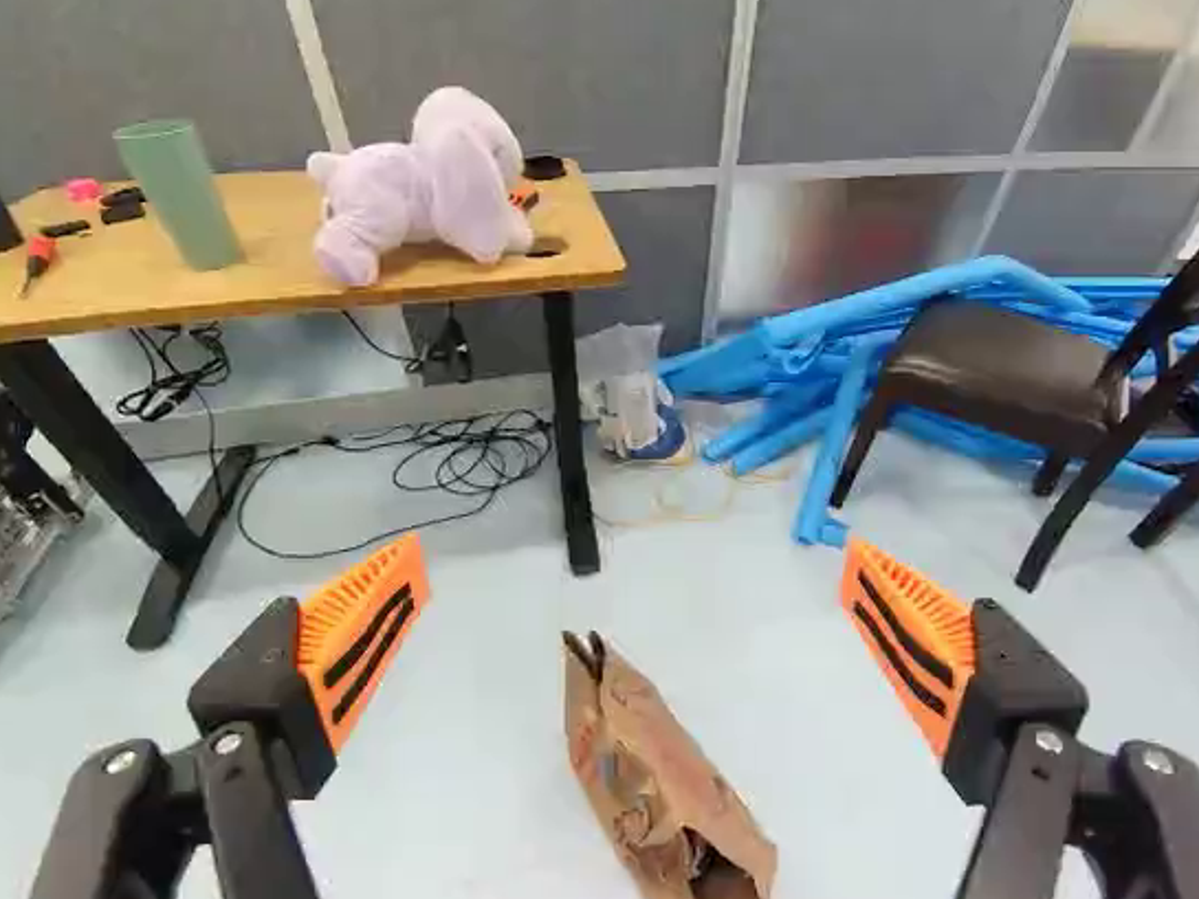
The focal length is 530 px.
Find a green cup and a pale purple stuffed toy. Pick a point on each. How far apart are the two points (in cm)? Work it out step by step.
Green cup: pixel (181, 194), depth ≈ 64.0 cm
Pale purple stuffed toy: pixel (423, 192), depth ≈ 68.5 cm
Offset across the image ≈ 28.5 cm
Depth offset = 68.5 − 64.0 = 4.5 cm
Total distance = √(offset across the image² + depth offset²) = √(28.5² + 4.5²) = 28.9 cm
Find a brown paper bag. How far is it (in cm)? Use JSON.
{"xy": [658, 796], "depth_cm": 61.1}
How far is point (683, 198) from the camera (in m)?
1.336
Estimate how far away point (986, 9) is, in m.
1.240
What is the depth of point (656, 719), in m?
0.751
